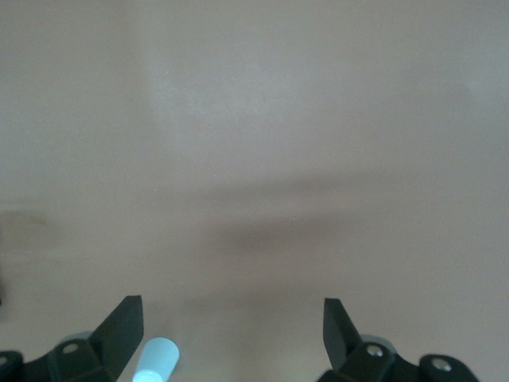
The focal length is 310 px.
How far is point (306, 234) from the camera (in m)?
0.593
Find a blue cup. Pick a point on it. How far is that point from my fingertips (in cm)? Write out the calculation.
Where the fingertips would meet: at (236, 304), depth ≈ 16.4 cm
Blue cup: at (154, 360), depth ≈ 57.6 cm
Ahead = object depth − fingertip depth = 57.6 − 16.4 = 41.2 cm
Right of the fingertips ≈ -18.2 cm
Down from the fingertips ≈ 25.9 cm
Straight-line distance = √(ahead² + right² + down²) = √(41.2² + (-18.2)² + 25.9²) = 52.0 cm
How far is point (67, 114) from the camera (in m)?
0.551
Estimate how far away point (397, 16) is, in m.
0.521
